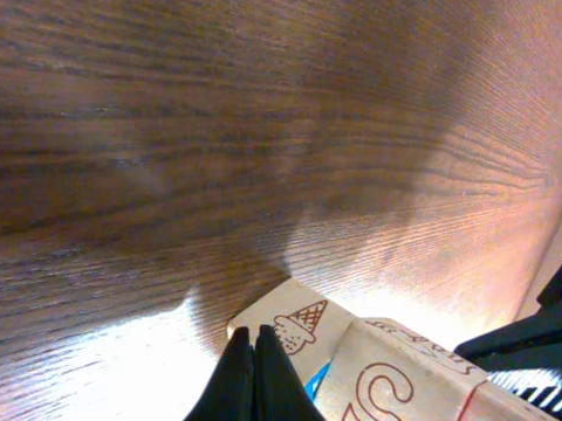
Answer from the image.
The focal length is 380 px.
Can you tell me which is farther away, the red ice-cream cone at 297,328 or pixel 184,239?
the red ice-cream cone at 297,328
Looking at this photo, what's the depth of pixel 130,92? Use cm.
7.0 centimetres
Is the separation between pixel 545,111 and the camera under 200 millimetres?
no
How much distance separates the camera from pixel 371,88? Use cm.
12.9 centimetres
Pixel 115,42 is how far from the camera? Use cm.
6.5 centimetres
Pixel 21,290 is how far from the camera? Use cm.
6.7 centimetres
